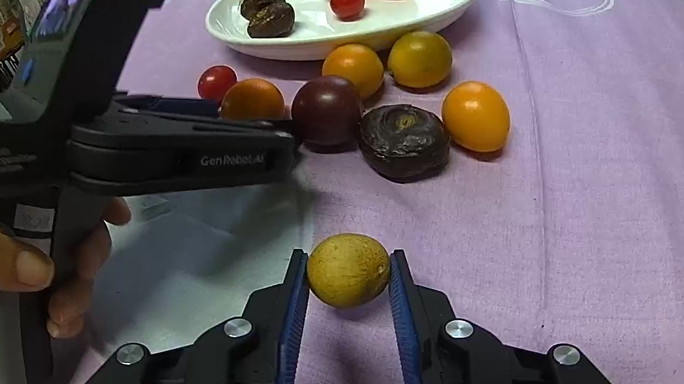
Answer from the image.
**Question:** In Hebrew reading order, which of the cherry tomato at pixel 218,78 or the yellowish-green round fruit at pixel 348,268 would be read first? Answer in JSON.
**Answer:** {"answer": "the yellowish-green round fruit"}

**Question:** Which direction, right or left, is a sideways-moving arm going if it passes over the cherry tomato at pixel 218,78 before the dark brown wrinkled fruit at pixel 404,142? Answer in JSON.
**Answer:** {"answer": "right"}

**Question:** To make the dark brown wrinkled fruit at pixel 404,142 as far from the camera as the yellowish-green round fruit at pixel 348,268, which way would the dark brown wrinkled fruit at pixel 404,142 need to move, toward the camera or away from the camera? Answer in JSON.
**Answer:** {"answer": "toward the camera"}

